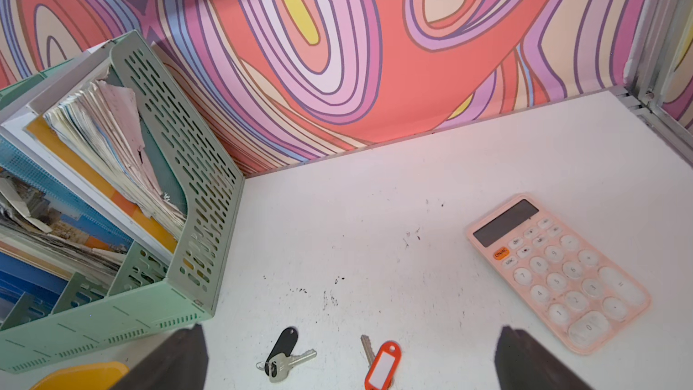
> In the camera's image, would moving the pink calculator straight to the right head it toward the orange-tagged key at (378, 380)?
No.
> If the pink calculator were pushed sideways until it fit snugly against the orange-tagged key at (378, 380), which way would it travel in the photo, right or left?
Left.
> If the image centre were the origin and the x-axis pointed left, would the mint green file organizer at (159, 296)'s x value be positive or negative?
Positive.
